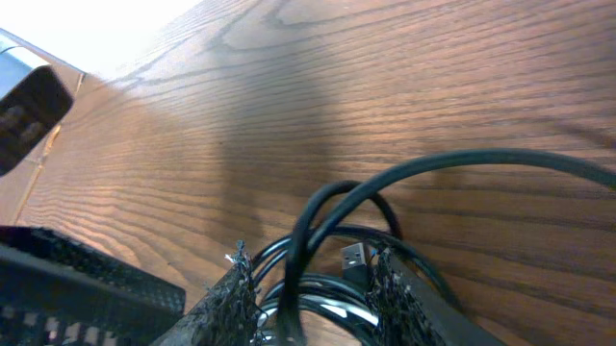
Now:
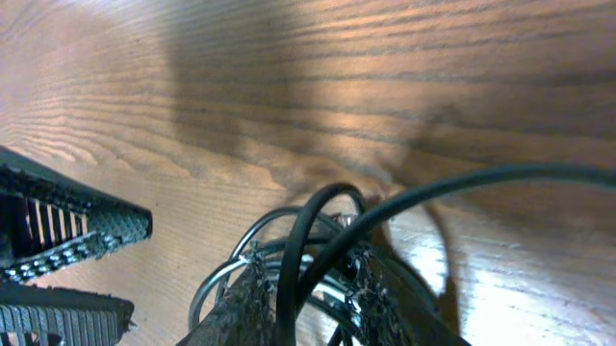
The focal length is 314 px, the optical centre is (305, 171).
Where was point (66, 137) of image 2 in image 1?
[110, 230]
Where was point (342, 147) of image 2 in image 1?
[519, 309]
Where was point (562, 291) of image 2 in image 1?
out of view
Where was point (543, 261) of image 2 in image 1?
out of view
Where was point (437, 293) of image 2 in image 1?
out of view
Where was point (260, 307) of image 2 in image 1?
on the gripper
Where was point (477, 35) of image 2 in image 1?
out of view
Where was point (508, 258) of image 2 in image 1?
out of view
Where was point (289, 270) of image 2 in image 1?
on the gripper
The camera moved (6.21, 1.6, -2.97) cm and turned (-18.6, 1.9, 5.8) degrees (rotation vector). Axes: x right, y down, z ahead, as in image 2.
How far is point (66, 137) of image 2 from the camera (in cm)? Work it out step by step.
Match in image 1: (110, 230)
Lens distortion: small
Without the rotation = (110, 230) rotated by (18.6, -1.9, -5.8) degrees = (101, 148)
Parallax in x = 101 - 66 = 35 px
Pixels from centre = 101 - 305 = -204 px
Depth = (focal length · move right - pixels from centre · move ahead) / parallax = (314 · 6.21 - (-204) · (-2.97)) / 35 = (1949.94 - 605.88) / 35 = 1344.06 / 35 = 38.4 cm
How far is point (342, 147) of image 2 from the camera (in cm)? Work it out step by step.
Match in image 1: (519, 309)
Lens distortion: small
Without the rotation = (519, 309) rotated by (18.6, -1.9, -5.8) degrees = (496, 179)
Parallax in x = 496 - 342 = 154 px
Pixels from centre = 496 - 305 = 191 px
Depth = (focal length · move right - pixels from centre · move ahead) / parallax = (314 · 6.21 - 191 · (-2.97)) / 154 = (1949.94 - (-567.27)) / 154 = 2517.21 / 154 = 16.3 cm
